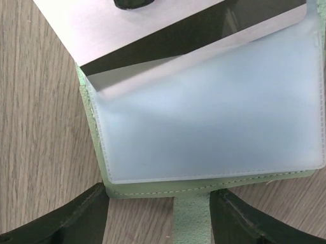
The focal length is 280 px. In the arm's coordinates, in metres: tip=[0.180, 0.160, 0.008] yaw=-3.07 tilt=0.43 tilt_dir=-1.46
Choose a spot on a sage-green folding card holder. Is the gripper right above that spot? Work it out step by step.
Sage-green folding card holder: at (214, 115)
Spot straight below the gripper: (157, 189)
Error right in the image ≈ 0.025 m
Error up in the image ≈ 0.046 m
Image right, in the arm's axes = (cos(yaw), sin(yaw)) = (cos(-3.07), sin(-3.07)) = (-0.997, -0.072)
Image up, in the arm's axes = (-sin(yaw), cos(yaw)) = (0.072, -0.997)
Move = error right × image right + error up × image up = 0.025 × (-0.997, -0.072) + 0.046 × (0.072, -0.997) = (-0.022, -0.048) m
New position = tip + move = (0.180, 0.160) + (-0.022, -0.048) = (0.158, 0.112) m
Length of the move = √((-0.022)² + (-0.048)²) = 0.053 m
Lined up (within 0.02 m)? 0.053 ≥ 0.02, so no
